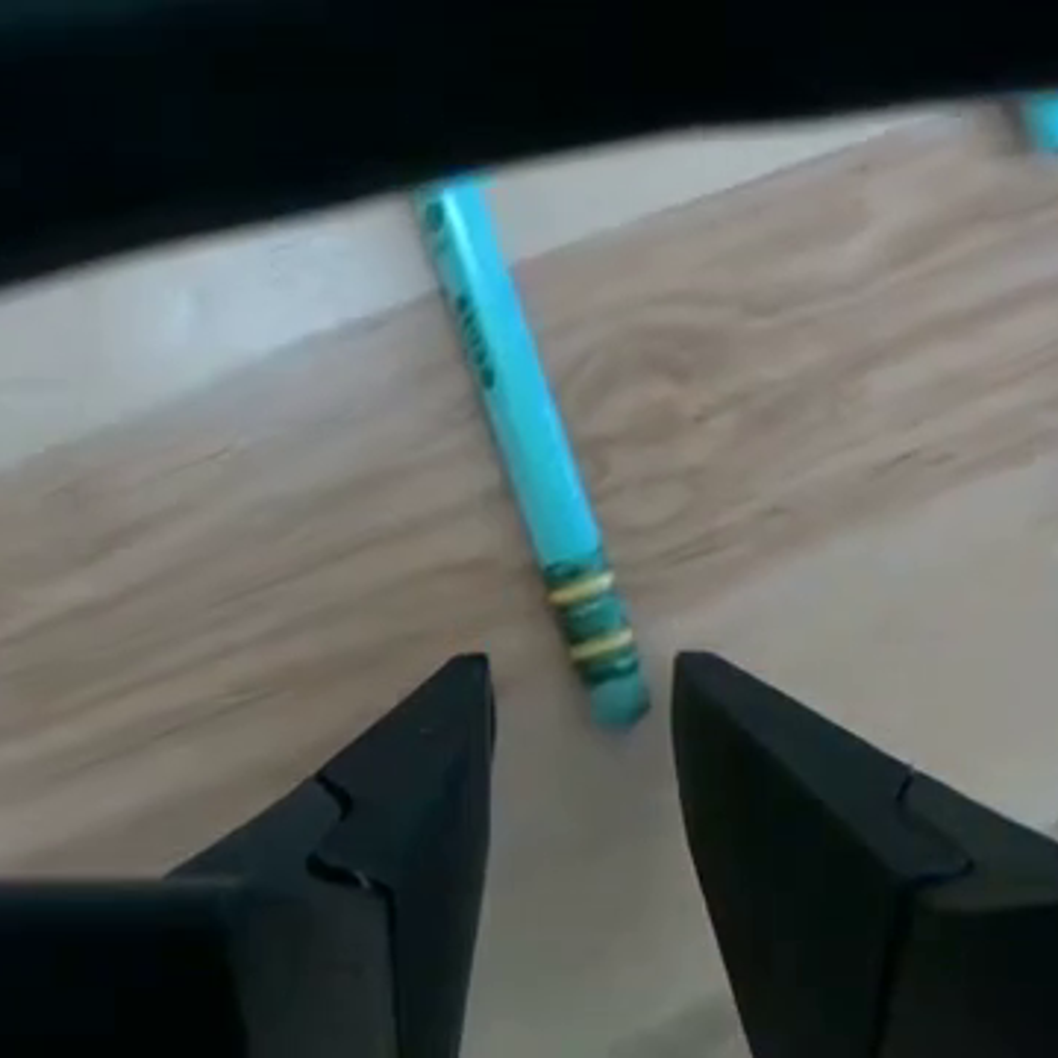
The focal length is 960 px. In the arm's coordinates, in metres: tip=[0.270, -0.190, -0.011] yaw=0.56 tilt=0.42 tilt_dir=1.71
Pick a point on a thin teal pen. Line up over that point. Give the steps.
Thin teal pen: at (454, 210)
Going straight down, the gripper lands at: (585, 703)
Error right in the picture ≈ -0.015 m
Error up in the picture ≈ 0.057 m
Picture right, in the arm's axes = (cos(yaw), sin(yaw)) = (cos(0.56), sin(0.56)) = (0.847, 0.531)
Picture up, in the arm's axes = (-sin(yaw), cos(yaw)) = (-0.531, 0.847)
Move = error right * picture right + error up * picture up = -0.015 * (0.847, 0.531) + 0.057 * (-0.531, 0.847) = (-0.043, 0.040) m
Goal = tip + move = (0.270, -0.190) + (-0.043, 0.040) = (0.227, -0.150) m
Length of the move = sqrt((-0.043)^2 + 0.040^2) = 0.059 m
Lined up to begin with (within 0.02 m)? 0.059 >= 0.02, so no
